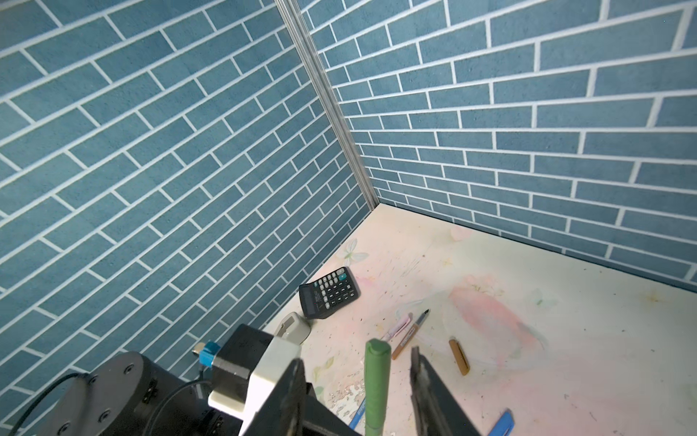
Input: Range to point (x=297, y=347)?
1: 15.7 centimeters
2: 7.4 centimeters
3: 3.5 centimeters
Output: 1
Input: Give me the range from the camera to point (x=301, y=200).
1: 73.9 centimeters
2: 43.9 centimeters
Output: 1
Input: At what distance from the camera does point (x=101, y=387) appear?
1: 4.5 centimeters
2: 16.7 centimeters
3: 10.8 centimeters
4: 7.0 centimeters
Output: 2
